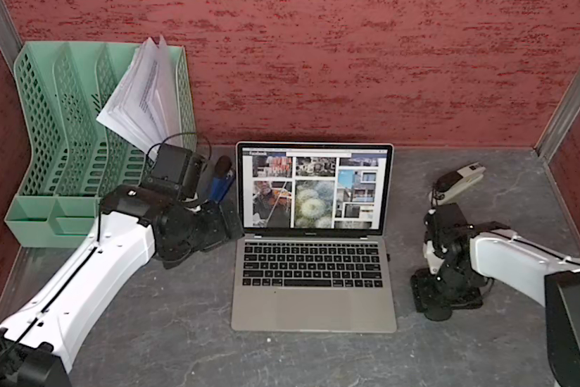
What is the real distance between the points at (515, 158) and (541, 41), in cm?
29.2
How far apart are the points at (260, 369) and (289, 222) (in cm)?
29.7
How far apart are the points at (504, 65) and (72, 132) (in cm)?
93.8
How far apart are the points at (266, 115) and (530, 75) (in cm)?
58.7
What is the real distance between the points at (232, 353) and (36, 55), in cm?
72.1
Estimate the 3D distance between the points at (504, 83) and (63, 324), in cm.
102.8
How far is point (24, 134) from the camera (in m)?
1.066
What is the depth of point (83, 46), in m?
1.049
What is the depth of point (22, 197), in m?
1.034
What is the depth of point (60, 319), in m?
0.467
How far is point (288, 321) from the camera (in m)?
0.949
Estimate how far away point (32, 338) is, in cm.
44.9
